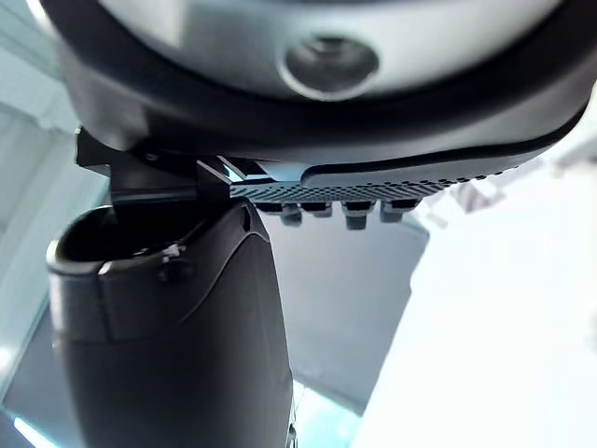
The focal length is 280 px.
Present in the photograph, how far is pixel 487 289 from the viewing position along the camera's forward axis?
411 mm

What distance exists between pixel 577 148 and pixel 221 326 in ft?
1.259

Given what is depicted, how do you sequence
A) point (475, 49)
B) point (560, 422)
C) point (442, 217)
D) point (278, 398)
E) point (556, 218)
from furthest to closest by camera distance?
point (442, 217) → point (556, 218) → point (560, 422) → point (278, 398) → point (475, 49)

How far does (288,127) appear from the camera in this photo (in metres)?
0.052

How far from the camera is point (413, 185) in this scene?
0.275 ft

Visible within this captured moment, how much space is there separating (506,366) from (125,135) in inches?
16.61

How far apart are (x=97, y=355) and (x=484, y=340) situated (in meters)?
0.457

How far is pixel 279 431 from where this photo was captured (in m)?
0.087

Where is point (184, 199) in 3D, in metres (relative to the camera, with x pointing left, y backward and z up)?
(0.026, -0.062, 0.006)

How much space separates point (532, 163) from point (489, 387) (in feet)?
0.944

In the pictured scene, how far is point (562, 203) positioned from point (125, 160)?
39.0cm

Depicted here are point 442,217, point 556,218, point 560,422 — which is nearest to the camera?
point 560,422

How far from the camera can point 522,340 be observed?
31.3 centimetres

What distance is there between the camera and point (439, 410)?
41.8 cm

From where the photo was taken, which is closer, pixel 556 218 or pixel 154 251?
pixel 154 251

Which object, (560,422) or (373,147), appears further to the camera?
(560,422)

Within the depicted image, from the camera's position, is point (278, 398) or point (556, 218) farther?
point (556, 218)

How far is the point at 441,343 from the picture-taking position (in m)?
0.502

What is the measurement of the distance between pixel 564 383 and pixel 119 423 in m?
0.344

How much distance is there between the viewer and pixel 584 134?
27.3cm

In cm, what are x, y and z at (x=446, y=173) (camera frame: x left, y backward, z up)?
(-3.6, -7.2, 1.4)

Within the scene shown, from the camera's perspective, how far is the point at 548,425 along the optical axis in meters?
0.243

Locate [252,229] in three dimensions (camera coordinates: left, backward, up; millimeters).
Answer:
(14, -78, 0)
